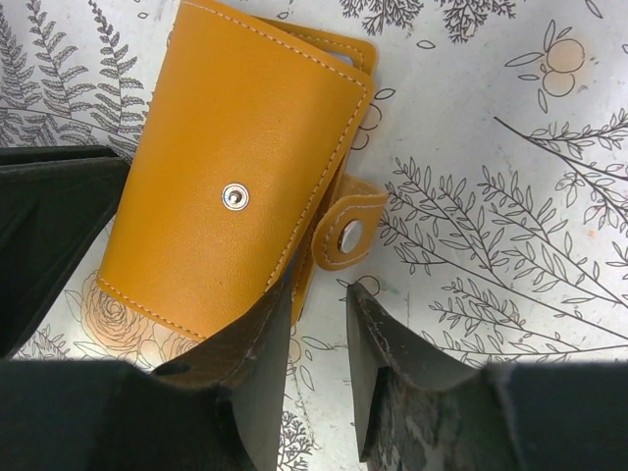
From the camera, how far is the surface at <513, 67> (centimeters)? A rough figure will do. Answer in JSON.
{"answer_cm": 13}
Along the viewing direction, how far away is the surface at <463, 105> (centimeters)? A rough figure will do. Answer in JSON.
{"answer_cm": 13}
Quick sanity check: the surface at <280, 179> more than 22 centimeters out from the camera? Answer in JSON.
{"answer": false}
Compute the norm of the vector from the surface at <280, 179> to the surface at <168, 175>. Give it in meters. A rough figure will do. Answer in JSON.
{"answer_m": 0.04}
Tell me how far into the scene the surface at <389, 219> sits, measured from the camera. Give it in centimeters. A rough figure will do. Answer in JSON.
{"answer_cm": 15}
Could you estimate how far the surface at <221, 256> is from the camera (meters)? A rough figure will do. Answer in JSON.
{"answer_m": 0.14}
